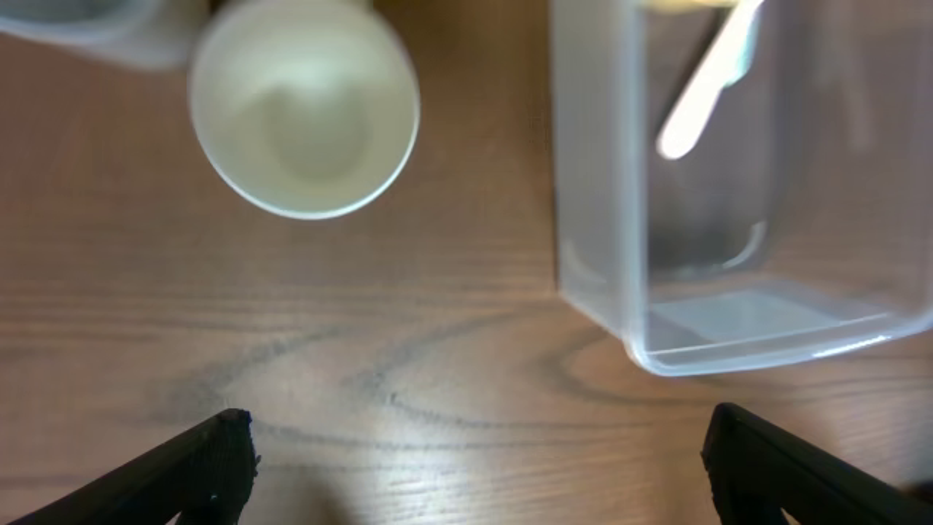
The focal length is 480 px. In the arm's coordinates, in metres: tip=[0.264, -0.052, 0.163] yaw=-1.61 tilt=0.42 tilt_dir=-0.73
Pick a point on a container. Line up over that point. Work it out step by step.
Container: at (747, 234)
Going straight down, the gripper lands at: (380, 282)
Error right in the image: about 0.247 m
Error up in the image: about 0.026 m
Image right, in the arm's axes = (cos(yaw), sin(yaw)) = (cos(-1.61), sin(-1.61)) = (-0.039, -0.999)
Image up, in the arm's axes = (-sin(yaw), cos(yaw)) = (0.999, -0.039)
Move = error right * image right + error up * image up = 0.247 * (-0.039, -0.999) + 0.026 * (0.999, -0.039) = (0.016, -0.248) m
New position = tip + move = (0.264, -0.052) + (0.016, -0.248) = (0.280, -0.300) m
Length of the move = sqrt(0.016^2 + (-0.248)^2) = 0.249 m
Already lined up (within 0.02 m)? 0.249 >= 0.02, so no
